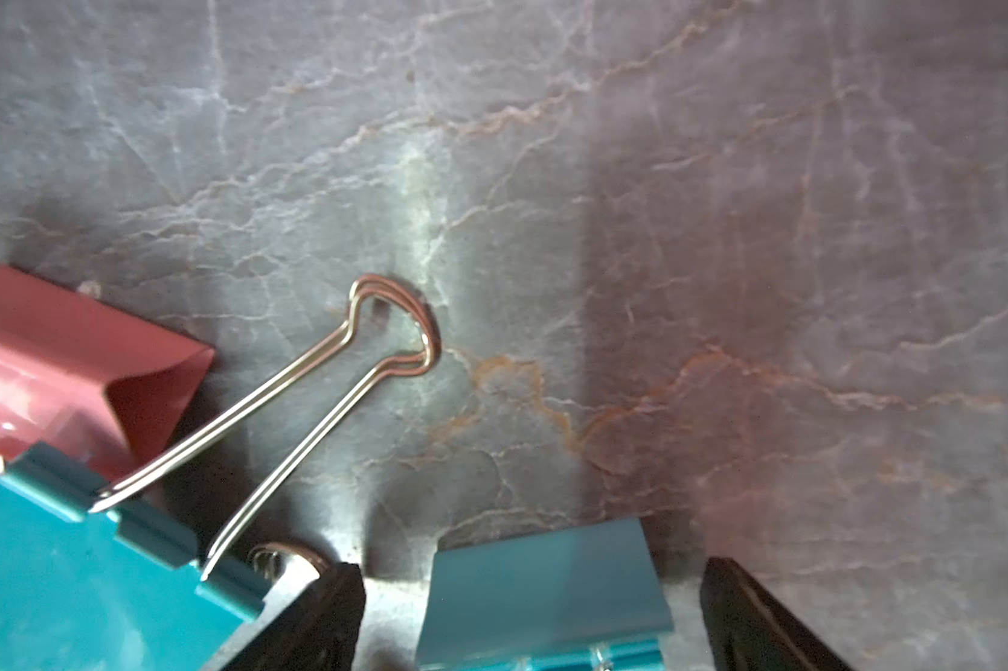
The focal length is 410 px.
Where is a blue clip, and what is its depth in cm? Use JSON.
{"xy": [548, 607], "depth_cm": 8.4}
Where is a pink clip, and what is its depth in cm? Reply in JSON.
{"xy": [72, 375], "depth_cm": 7.7}
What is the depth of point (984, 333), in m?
0.09
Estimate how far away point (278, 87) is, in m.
0.09
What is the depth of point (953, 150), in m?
0.09
